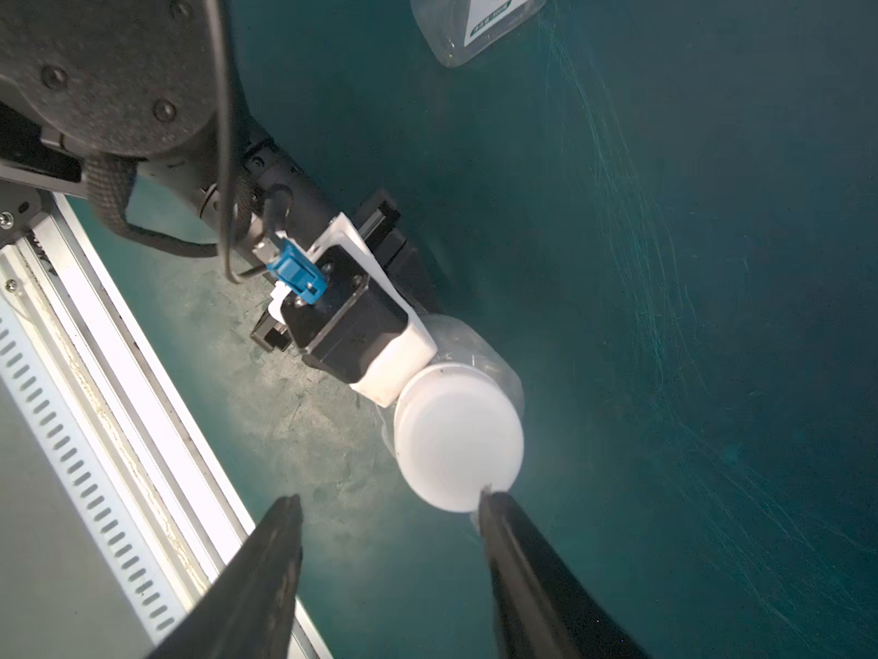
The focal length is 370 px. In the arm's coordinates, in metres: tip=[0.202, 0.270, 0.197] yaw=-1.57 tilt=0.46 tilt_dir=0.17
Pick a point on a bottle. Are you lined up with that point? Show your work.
Bottle: at (462, 26)
Going straight down, the gripper lands at: (396, 450)
Error right in the picture: about 0.033 m
Error up in the picture: about 0.216 m
Picture right, in the arm's axes = (cos(yaw), sin(yaw)) = (cos(-1.57), sin(-1.57)) = (0.001, -1.000)
Picture up, in the arm's axes = (-sin(yaw), cos(yaw)) = (1.000, 0.001)
Move = error right * picture right + error up * picture up = 0.033 * (0.001, -1.000) + 0.216 * (1.000, 0.001) = (0.216, -0.033) m
Target = tip + move = (0.202, 0.270) + (0.216, -0.033) = (0.418, 0.237) m
Distance to move = sqrt(0.216^2 + (-0.033)^2) = 0.219 m
Lined up (within 0.02 m)? 0.219 >= 0.02, so no
